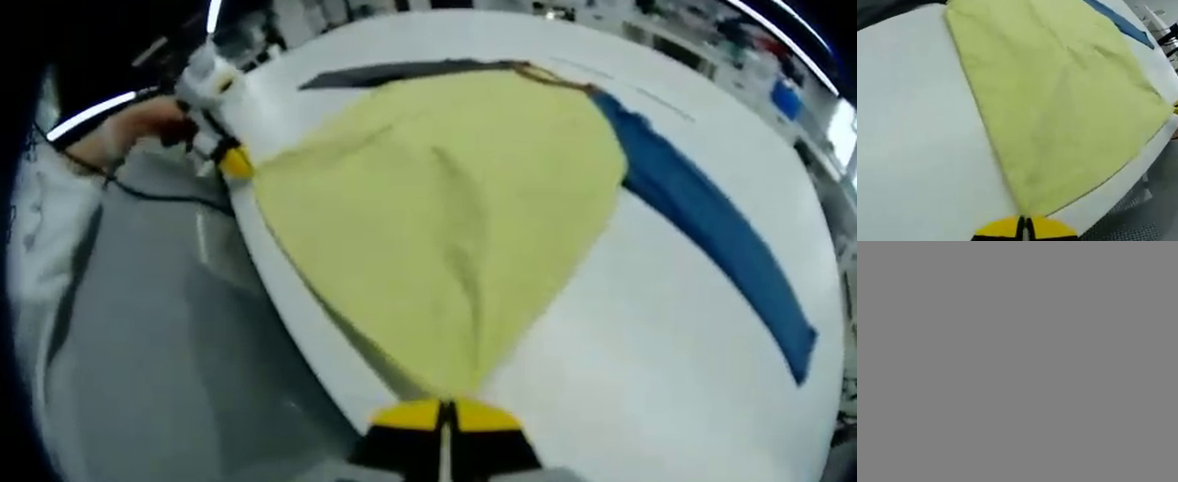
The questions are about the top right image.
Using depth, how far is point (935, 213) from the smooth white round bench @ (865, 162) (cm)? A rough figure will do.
Around 6 cm, point to point.
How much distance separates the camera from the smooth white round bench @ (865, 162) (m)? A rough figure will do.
The depth is 0.09 m.
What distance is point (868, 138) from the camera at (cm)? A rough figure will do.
I'd say 10 cm.
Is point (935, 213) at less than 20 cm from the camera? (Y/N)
Y
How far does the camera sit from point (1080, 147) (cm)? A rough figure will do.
Roughly 16 cm from the viewpoint.
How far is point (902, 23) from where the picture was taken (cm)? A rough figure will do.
Looks like 15 cm.
